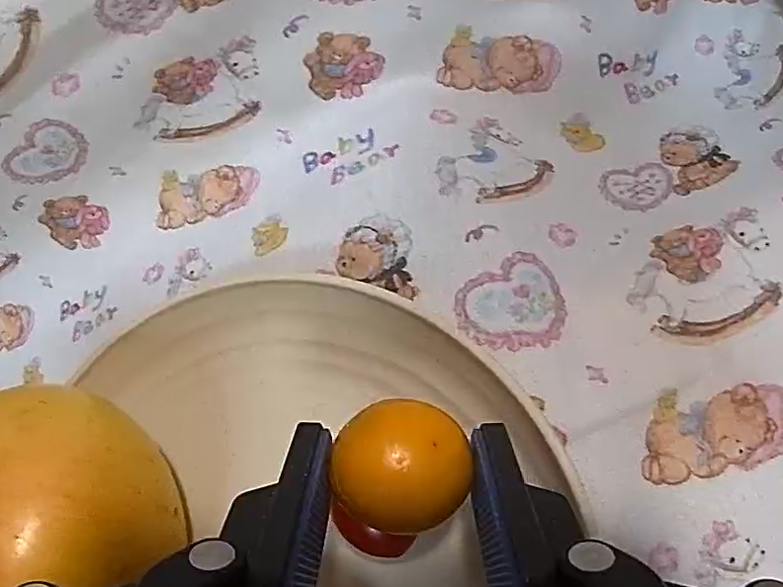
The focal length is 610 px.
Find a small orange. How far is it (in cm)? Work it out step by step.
Position in the image: (398, 462)
Edge pixels: (401, 399), (401, 534)
Apparent span = 534 - 399 = 135 px
Real span ~ 2.5 cm
Distance = focal length * real span / apparent span = 610 * 2.5 / 135 = 11.3 cm
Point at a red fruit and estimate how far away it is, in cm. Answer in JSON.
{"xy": [360, 543], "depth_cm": 14.4}
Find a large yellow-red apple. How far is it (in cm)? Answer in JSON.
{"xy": [36, 484], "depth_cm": 11.6}
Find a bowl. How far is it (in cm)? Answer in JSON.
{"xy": [222, 369], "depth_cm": 18.7}
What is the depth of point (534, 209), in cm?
20.1
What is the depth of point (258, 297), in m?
0.178
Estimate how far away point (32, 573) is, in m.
0.104
